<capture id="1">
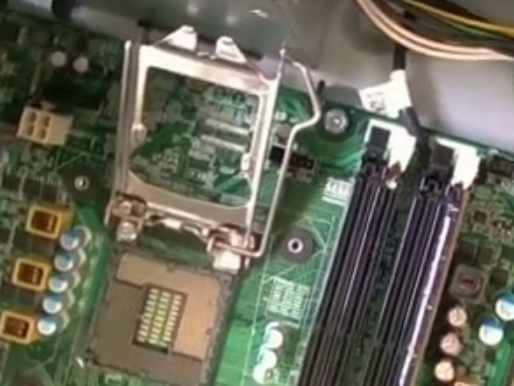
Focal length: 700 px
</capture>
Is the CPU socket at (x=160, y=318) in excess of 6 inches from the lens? Yes.
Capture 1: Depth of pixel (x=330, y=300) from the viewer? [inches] 8.9 inches.
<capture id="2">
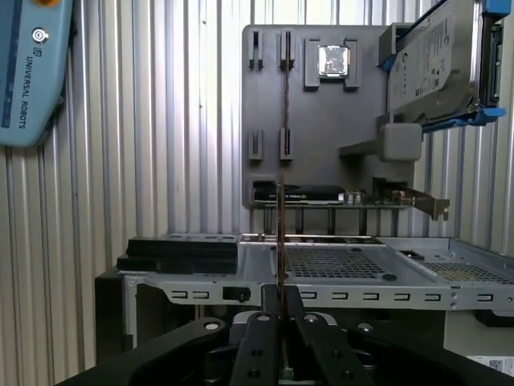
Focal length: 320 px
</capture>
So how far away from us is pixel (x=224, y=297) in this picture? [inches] 8.7 inches.
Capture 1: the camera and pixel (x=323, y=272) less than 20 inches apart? Yes.
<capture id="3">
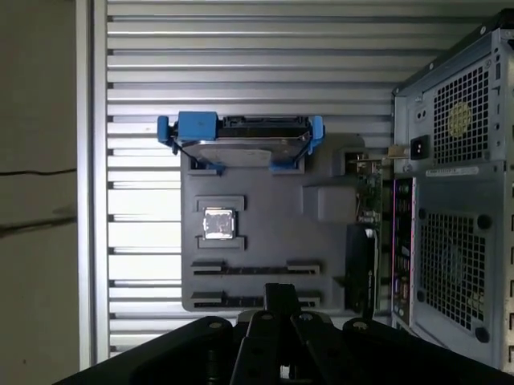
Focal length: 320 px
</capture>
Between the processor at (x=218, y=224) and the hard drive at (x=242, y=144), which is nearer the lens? The hard drive.
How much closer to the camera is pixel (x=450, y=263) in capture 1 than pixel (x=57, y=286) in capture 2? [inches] 6.9 inches.
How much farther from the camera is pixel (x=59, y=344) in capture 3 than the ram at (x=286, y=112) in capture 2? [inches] 32.2 inches.
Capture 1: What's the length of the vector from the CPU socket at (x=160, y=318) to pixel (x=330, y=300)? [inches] 2.3 inches.
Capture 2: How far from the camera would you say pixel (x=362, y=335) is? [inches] 4.0 inches.
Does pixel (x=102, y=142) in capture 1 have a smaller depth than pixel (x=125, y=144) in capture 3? Yes.
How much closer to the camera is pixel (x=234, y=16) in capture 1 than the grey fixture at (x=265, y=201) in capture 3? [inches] 7.8 inches.
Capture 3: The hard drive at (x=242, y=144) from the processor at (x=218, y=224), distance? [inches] 6.0 inches.
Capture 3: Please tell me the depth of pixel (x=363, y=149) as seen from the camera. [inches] 13.2 inches.
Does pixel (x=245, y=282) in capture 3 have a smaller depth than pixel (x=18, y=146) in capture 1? No.
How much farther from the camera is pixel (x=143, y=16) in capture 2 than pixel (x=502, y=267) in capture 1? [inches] 5.9 inches.
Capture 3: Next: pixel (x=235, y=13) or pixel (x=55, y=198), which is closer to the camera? Pixel (x=235, y=13).
